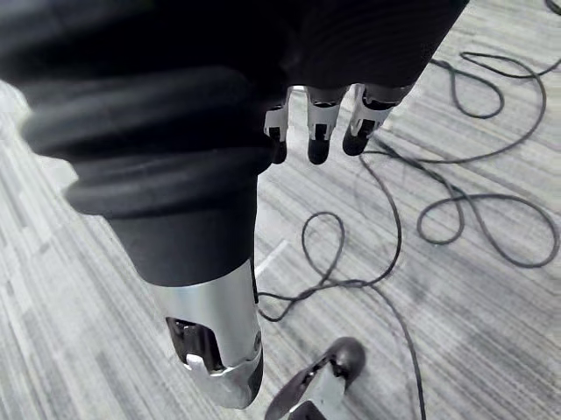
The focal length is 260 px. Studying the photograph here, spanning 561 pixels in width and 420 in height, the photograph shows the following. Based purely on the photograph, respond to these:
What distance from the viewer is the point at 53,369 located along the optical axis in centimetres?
65.8

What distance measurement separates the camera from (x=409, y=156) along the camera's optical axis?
1.883 feet

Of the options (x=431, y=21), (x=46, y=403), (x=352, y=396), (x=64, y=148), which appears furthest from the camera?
(x=46, y=403)

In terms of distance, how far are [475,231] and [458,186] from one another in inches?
3.71

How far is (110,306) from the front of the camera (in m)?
0.676

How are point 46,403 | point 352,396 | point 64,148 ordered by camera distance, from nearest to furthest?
point 64,148 → point 352,396 → point 46,403

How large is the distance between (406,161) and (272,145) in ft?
1.954

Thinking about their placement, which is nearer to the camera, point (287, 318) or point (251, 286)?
point (251, 286)

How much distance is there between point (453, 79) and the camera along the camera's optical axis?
612 mm

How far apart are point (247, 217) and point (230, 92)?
1.01 inches

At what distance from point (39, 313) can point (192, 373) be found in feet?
3.223

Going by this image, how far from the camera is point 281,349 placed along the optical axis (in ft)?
1.664

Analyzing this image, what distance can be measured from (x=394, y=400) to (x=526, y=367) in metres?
0.208

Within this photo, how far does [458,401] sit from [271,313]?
334 mm

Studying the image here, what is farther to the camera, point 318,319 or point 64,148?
point 318,319

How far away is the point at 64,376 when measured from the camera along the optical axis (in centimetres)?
63.6

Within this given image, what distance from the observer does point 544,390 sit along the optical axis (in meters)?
0.381

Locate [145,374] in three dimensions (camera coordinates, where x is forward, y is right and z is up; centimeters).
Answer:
(57.1, -27.8, -33.7)

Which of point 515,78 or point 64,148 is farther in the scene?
point 515,78

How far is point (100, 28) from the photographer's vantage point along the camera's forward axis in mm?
36

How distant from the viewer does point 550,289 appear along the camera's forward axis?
1.401 ft

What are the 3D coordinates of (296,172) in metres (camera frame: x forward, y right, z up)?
(0.663, 0.058, 0.118)

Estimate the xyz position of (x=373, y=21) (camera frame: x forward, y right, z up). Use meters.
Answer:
(0.062, 0.024, 0.047)
